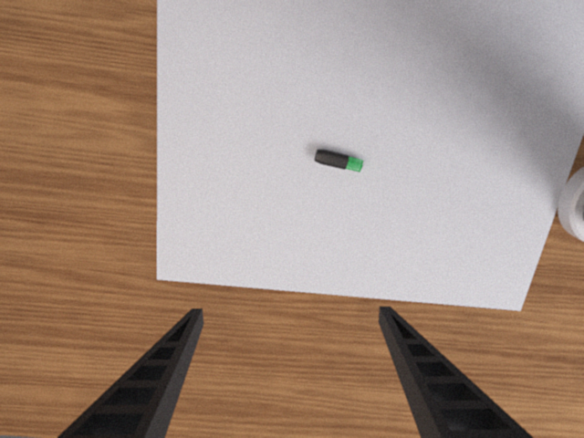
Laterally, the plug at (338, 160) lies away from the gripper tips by 2in to the right.
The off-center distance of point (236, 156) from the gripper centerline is 2in to the left.
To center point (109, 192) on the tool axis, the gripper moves 7in to the left and 0in up.
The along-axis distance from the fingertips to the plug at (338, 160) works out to 9in.
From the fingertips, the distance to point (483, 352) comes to 16in.
